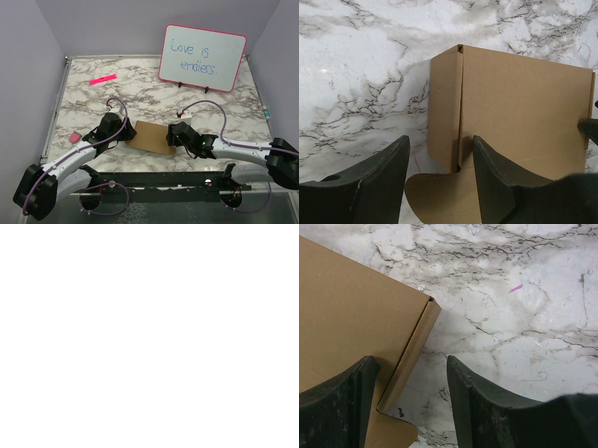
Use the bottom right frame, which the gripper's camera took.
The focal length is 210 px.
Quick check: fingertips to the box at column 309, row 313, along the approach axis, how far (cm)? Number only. 3.5
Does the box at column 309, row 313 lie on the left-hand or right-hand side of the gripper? left
